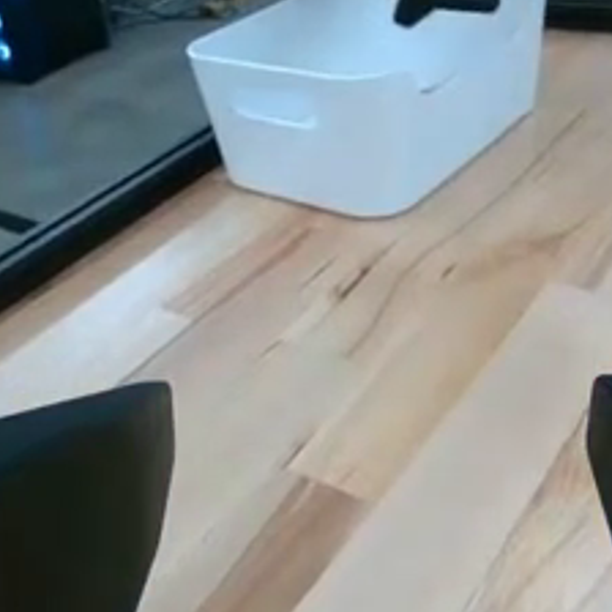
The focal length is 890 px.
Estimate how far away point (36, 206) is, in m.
2.37
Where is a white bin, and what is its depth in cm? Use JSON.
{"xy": [356, 102], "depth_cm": 42.7}
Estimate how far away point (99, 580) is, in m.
0.08
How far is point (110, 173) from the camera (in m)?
2.49
